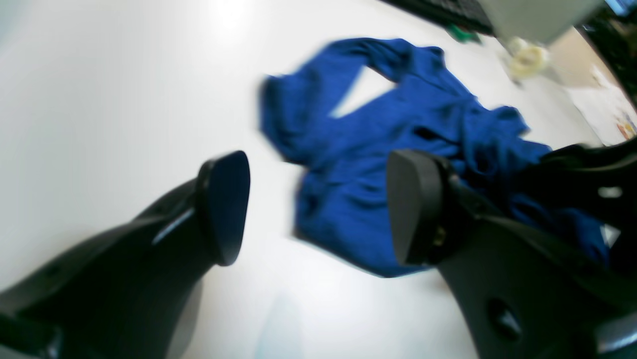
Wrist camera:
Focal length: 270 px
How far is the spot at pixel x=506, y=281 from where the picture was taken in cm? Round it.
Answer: 6 centimeters
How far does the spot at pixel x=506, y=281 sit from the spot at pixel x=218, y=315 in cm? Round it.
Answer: 16 centimeters
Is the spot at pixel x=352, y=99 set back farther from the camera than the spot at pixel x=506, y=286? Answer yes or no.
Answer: yes
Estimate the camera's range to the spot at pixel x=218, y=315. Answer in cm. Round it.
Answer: 17 centimeters
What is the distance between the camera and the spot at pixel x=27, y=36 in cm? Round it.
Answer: 20 centimeters
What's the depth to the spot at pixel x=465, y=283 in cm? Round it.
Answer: 8 centimeters
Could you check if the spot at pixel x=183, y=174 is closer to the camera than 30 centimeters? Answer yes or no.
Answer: yes
